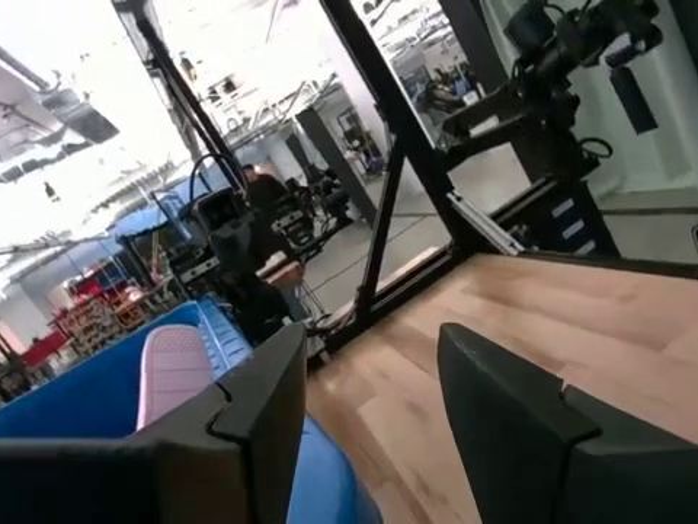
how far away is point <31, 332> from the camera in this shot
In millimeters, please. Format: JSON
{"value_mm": 5213}

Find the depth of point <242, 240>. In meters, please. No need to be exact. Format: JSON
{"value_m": 0.56}

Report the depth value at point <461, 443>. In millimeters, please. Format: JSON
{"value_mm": 93}

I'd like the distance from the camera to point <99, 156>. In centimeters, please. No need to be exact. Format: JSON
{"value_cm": 515}

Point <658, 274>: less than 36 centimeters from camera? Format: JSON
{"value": false}

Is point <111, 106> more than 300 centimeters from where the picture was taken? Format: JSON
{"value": true}

